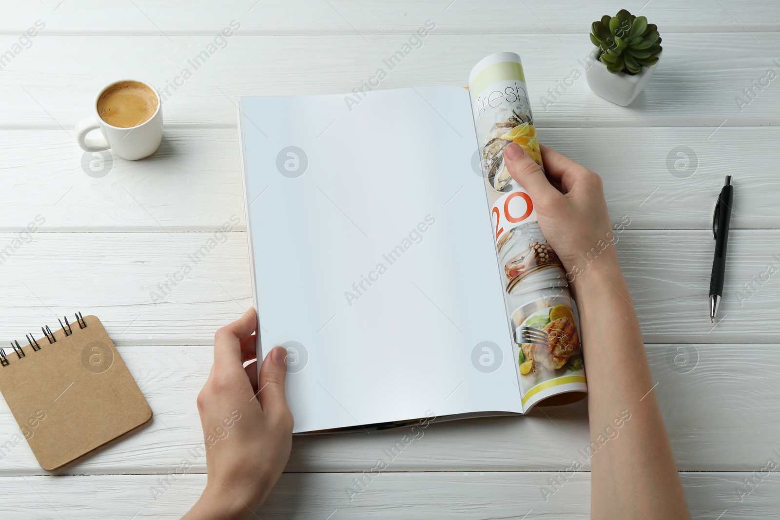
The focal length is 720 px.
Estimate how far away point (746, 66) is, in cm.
73.9
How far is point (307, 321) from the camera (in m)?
0.60
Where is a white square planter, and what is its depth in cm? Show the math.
Position in the image: (617, 81)
Opposite edges: (585, 78), (647, 83)
Apparent size = √((647 - 585)² + (83 - 78)²) = 62 px
Actual size ≈ 6.1 cm
Distance from the camera = focal length × actual size / apparent size = 720 × 6.1 / 62 = 70.8 cm
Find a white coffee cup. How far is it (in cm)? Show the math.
Position in the image: (120, 136)
Opposite edges: (76, 134), (162, 128)
Apparent size = √((162 - 76)² + (134 - 128)²) = 86 px
Actual size ≈ 7.7 cm
Distance from the camera = focal length × actual size / apparent size = 720 × 7.7 / 86 = 64.5 cm
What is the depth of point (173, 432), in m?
0.58
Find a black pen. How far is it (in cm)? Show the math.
Position in the image: (721, 245)
Opposite edges: (713, 322), (727, 175)
Apparent size = √((727 - 713)² + (322 - 175)²) = 148 px
Actual size ≈ 13.5 cm
Distance from the camera = focal length × actual size / apparent size = 720 × 13.5 / 148 = 65.7 cm
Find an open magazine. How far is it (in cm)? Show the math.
Position in the image: (406, 255)
Opposite edges: (331, 96), (481, 414)
Apparent size = √((481 - 331)² + (414 - 96)²) = 352 px
Actual size ≈ 30.3 cm
Distance from the camera = focal length × actual size / apparent size = 720 × 30.3 / 352 = 62.0 cm
